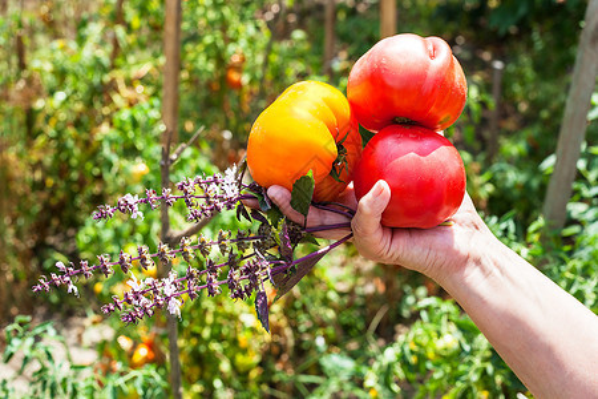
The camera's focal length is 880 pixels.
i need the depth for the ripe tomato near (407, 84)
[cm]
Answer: 67.8
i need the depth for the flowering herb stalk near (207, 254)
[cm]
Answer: 63.3
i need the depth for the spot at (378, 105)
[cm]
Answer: 70.0
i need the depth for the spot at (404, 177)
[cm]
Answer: 67.4
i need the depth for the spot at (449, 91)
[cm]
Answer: 68.4
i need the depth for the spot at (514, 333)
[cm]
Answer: 67.7
